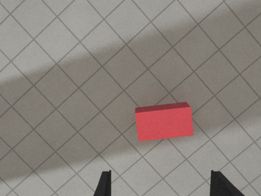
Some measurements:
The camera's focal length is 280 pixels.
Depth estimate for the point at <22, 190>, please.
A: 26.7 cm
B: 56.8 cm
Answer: A
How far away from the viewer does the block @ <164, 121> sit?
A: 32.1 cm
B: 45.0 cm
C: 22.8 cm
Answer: C
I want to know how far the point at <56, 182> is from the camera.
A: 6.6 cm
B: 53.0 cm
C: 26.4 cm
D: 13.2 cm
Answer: C
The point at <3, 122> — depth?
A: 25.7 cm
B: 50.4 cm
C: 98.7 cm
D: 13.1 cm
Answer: A
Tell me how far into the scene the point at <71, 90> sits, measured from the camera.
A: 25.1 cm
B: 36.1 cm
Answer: A
